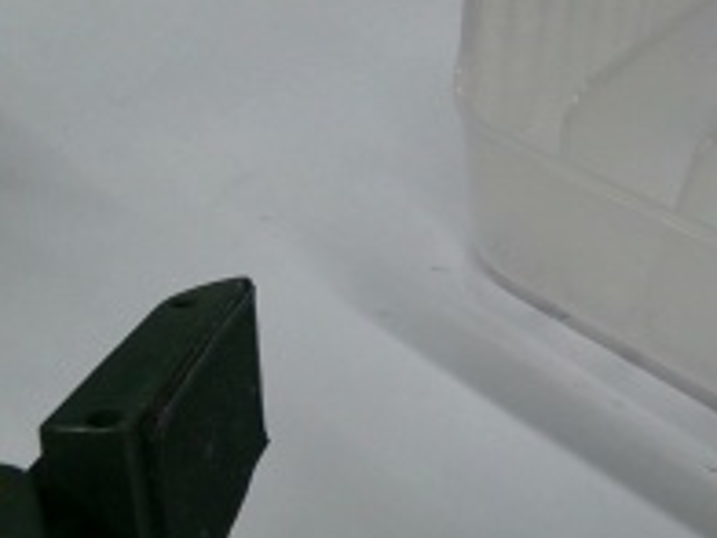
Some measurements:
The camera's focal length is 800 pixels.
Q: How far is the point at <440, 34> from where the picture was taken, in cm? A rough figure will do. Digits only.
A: 31
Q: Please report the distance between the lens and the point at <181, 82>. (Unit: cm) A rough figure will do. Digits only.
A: 29
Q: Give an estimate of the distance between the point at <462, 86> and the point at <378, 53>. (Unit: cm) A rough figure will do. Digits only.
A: 12
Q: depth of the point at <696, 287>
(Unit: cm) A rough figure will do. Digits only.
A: 16
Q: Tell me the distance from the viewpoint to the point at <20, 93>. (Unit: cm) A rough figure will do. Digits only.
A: 29
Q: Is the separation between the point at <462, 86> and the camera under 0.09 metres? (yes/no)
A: No
